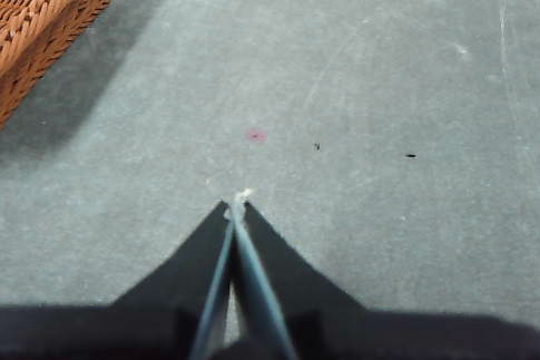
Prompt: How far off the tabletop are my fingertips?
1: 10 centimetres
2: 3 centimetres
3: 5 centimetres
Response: 1

